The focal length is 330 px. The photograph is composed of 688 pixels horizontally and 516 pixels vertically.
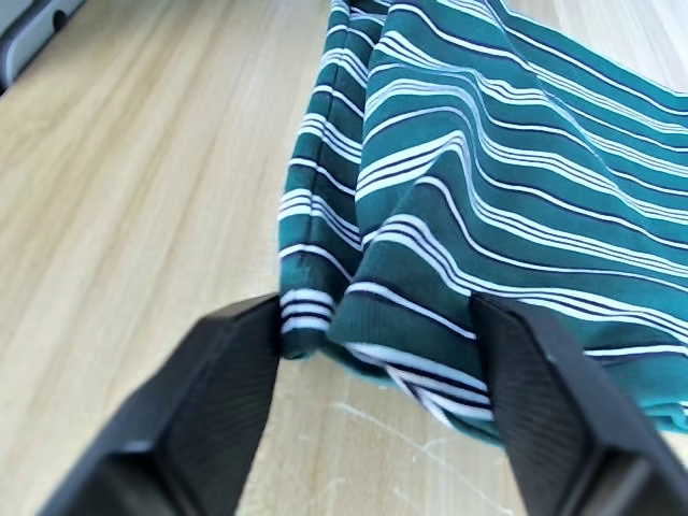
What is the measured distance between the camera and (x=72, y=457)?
0.298ft

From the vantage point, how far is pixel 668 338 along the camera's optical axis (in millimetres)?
120

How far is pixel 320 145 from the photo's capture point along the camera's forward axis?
0.405ft

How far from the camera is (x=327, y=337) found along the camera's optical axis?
85mm

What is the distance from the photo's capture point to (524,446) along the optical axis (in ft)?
0.237

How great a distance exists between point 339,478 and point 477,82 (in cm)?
17.7

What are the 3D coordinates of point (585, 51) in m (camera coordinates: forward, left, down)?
(0.220, -0.160, -0.155)

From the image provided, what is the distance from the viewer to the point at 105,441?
4.9 centimetres

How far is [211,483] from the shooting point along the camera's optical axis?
2.41 inches

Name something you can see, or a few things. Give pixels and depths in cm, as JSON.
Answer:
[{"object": "layered hem", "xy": [321, 313], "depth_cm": 8.9}]

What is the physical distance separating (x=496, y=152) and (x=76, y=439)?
18.3 centimetres

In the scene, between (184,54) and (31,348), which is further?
(184,54)

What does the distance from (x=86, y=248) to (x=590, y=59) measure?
30.4 centimetres

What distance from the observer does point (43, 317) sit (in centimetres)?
10.3

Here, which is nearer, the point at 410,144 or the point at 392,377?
the point at 392,377

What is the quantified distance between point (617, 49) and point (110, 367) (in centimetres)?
36.3

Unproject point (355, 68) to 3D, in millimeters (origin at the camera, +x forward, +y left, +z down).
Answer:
(149, -2, -95)

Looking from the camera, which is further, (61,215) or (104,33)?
(104,33)
